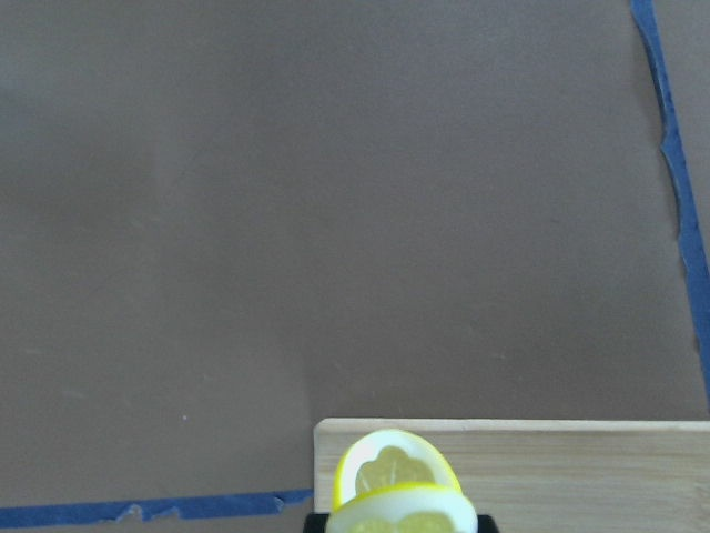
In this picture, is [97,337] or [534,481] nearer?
[534,481]

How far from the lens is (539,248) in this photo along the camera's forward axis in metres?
0.24

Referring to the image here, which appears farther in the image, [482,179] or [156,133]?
[156,133]

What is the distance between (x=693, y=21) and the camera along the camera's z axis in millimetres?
239

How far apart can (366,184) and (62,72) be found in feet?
0.62

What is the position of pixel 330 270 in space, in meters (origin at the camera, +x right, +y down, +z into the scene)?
(-0.013, 0.003, 0.250)

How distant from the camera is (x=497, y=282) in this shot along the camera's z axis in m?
0.24

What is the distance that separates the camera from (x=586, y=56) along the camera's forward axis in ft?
0.80

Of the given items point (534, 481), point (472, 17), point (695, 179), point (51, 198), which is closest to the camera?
point (534, 481)

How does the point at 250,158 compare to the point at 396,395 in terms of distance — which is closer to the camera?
the point at 396,395

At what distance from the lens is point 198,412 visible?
0.820 feet

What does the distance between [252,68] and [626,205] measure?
0.648 feet

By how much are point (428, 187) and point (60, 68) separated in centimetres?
22.0

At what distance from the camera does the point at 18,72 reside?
294 millimetres

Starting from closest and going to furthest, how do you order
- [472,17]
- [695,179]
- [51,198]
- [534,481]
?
1. [534,481]
2. [695,179]
3. [472,17]
4. [51,198]

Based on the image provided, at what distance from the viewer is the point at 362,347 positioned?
0.24 meters

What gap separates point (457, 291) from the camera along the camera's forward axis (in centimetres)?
23.9

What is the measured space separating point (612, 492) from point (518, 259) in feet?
0.34

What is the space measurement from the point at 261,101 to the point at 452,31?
103mm

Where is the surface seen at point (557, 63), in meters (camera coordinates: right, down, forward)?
(0.097, -0.097, 0.246)

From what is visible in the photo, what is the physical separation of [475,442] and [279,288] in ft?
0.38

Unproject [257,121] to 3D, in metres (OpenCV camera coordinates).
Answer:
(-0.051, -0.074, 0.267)

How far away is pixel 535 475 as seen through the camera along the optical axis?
0.677 feet
